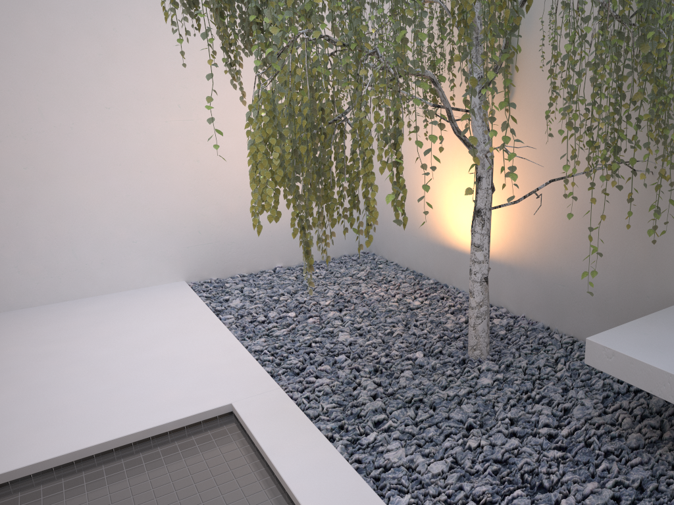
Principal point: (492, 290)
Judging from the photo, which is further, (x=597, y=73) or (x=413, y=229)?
(x=413, y=229)

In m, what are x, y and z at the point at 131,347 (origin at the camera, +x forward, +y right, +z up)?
(2.94, -1.91, -0.31)

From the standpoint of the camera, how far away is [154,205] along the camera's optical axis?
3831 millimetres

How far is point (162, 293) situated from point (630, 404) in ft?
10.6

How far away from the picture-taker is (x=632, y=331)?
6.88 feet

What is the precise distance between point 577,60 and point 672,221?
38.5 inches

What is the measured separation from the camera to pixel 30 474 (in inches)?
78.1

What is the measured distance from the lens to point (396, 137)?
1.59 metres

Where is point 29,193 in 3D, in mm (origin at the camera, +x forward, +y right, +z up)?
(3402, -2861, 592)

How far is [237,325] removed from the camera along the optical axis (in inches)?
130

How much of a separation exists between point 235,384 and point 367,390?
23.6 inches

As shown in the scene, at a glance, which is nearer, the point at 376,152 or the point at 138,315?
the point at 138,315

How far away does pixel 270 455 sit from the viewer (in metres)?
2.01

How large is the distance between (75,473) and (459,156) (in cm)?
255

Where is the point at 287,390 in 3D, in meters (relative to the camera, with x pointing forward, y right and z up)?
(2.51, -0.92, -0.46)

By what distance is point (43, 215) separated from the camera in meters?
3.47

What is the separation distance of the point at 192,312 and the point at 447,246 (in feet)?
5.48

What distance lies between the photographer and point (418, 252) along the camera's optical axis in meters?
4.26

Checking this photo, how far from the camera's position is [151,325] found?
10.6 feet

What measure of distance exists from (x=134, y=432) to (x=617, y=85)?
220 centimetres

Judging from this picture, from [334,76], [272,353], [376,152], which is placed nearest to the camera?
[334,76]

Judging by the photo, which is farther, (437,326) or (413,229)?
(413,229)

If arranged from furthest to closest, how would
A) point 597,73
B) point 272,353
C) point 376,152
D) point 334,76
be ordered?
point 376,152
point 272,353
point 597,73
point 334,76
